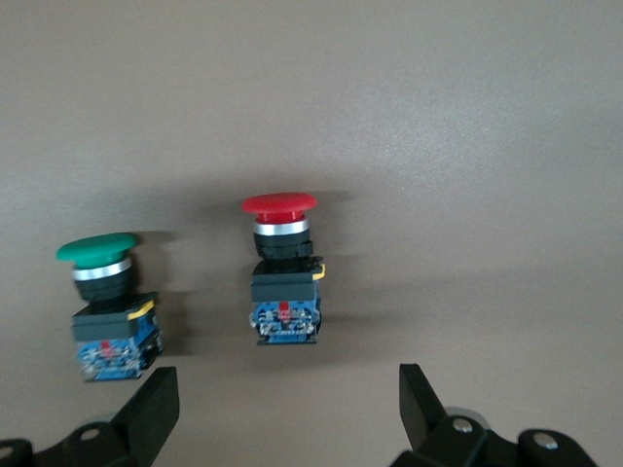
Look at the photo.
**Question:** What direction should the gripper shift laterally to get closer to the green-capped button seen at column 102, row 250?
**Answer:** Left.

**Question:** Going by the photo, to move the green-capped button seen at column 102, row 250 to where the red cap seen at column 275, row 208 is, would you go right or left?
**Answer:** Right.

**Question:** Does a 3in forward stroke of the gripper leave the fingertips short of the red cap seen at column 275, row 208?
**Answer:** No.

